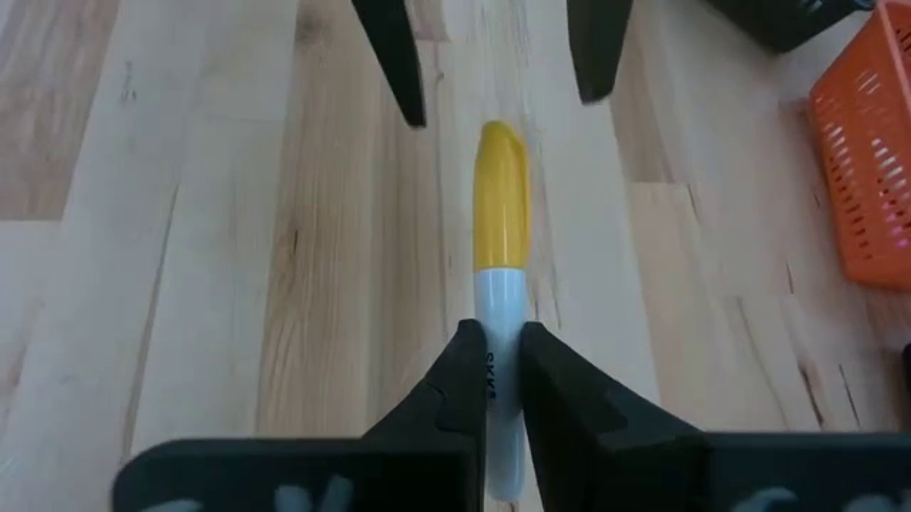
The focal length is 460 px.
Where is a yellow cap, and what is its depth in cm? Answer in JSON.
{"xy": [501, 165], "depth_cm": 11.2}
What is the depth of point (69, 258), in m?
0.192
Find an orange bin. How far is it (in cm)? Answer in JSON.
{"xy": [861, 93], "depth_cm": 24.5}
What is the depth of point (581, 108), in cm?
25.8
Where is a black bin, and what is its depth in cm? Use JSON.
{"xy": [779, 34], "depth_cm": 28.3}
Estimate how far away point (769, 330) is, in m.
0.230
